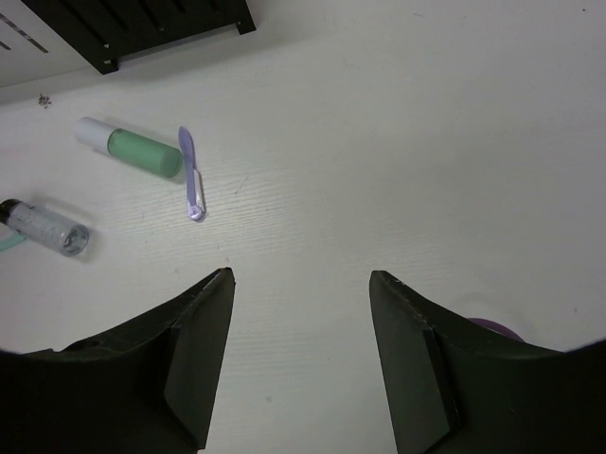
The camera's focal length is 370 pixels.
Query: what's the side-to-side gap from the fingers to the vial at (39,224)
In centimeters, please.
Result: left 26.0 cm
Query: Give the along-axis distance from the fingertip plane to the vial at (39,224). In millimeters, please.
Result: 157 mm
